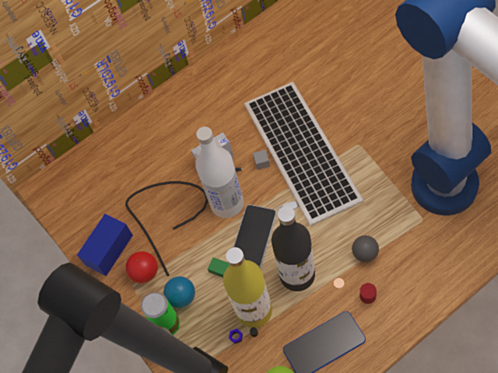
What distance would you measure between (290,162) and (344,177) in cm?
12.7

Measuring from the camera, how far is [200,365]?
128.6 cm

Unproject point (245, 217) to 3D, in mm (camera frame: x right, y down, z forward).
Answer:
(-8, 70, 1719)

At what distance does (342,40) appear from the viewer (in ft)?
6.308

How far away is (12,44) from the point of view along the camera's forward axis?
1530mm

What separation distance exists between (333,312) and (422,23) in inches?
25.49

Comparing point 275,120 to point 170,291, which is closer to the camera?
point 170,291

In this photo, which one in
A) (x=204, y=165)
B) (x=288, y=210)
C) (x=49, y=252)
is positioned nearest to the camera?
(x=288, y=210)

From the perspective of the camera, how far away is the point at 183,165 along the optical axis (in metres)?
1.812

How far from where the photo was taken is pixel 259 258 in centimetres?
167.1

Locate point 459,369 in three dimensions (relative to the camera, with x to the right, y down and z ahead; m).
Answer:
(0.661, 0.575, 2.445)

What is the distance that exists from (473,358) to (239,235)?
3.724ft

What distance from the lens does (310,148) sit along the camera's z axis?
1.774 meters

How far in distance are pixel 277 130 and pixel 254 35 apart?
0.301 m

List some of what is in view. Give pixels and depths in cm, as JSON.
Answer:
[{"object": "keyboard", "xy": [303, 154], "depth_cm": 176.6}, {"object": "bottle", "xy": [247, 290], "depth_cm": 143.4}]

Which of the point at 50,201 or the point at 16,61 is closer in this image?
the point at 16,61

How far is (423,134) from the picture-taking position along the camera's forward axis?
1772mm

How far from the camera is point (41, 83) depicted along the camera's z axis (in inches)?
65.17
